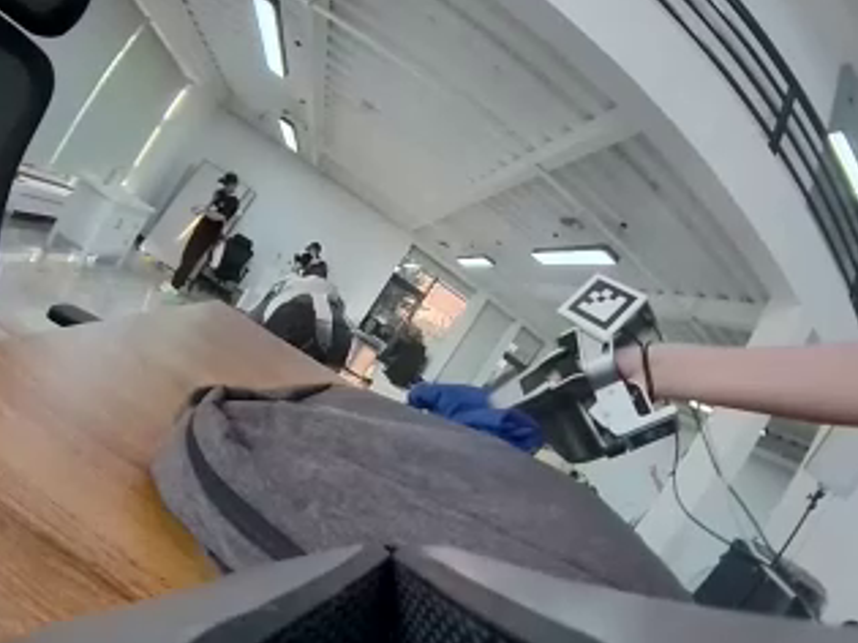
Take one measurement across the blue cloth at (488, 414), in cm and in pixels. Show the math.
Physical size ≈ 14.9 cm
Edge pixels: (414, 384), (543, 436)
Size in the image = √((543 − 414)² + (436 − 384)²) = 139 px
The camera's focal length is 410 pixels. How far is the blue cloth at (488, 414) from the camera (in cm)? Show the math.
Depth = focal length × physical size / size in the image = 410 × 14.9 / 139 = 43.9 cm
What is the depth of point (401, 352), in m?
4.52
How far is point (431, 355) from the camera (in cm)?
471.6
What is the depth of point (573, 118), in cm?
220.5
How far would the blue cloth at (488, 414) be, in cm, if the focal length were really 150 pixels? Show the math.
Depth = focal length × physical size / size in the image = 150 × 14.9 / 139 = 16.1 cm
